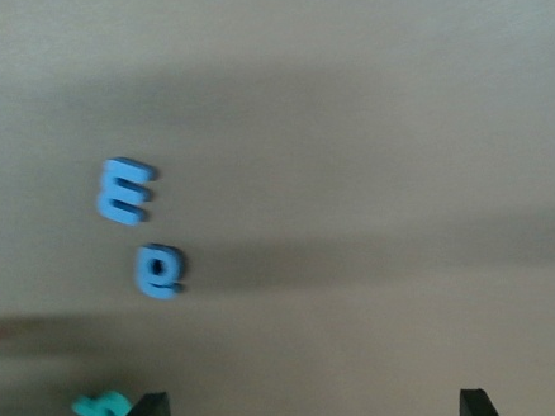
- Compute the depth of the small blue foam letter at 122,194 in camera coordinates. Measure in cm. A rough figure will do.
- roughly 28 centimetres
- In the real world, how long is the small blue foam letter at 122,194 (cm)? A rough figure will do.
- roughly 4 centimetres
